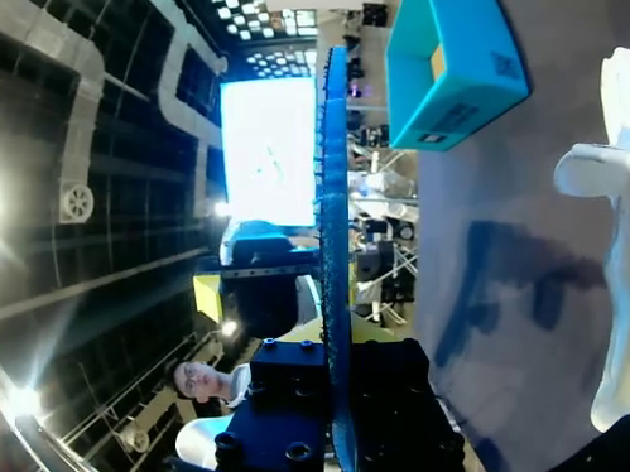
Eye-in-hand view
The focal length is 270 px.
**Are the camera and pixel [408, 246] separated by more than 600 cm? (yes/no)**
No.

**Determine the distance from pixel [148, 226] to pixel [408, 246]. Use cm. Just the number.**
436.5

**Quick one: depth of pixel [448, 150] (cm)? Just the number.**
56.4

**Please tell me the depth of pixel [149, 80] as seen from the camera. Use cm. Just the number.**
352.8

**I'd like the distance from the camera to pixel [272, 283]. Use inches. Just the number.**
10.8

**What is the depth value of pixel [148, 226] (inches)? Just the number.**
166.4

